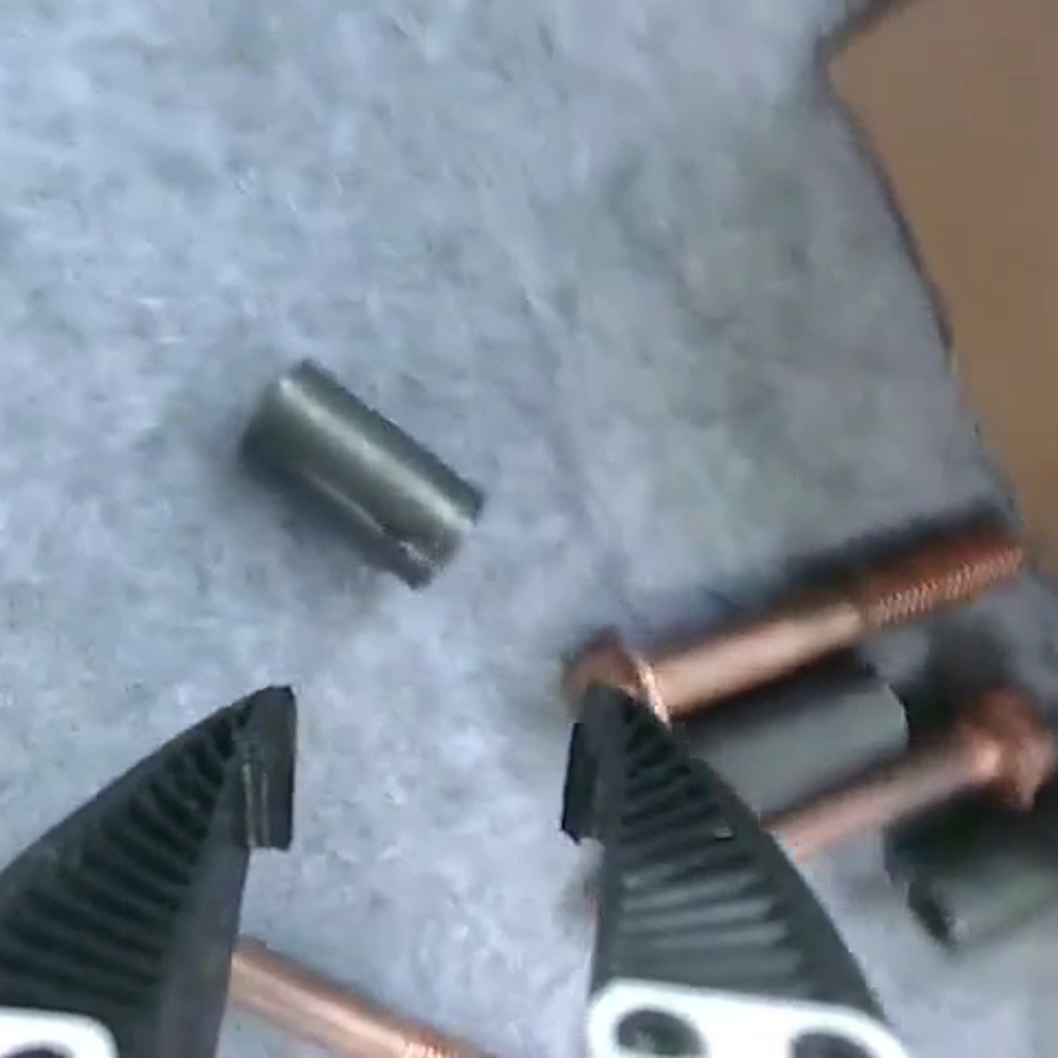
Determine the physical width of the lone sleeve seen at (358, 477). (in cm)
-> 1.7cm
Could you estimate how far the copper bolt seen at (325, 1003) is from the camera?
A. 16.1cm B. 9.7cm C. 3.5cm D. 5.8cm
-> A. 16.1cm
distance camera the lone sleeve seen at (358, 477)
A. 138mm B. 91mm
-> A. 138mm
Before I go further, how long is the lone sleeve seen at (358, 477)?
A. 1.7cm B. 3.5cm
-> B. 3.5cm
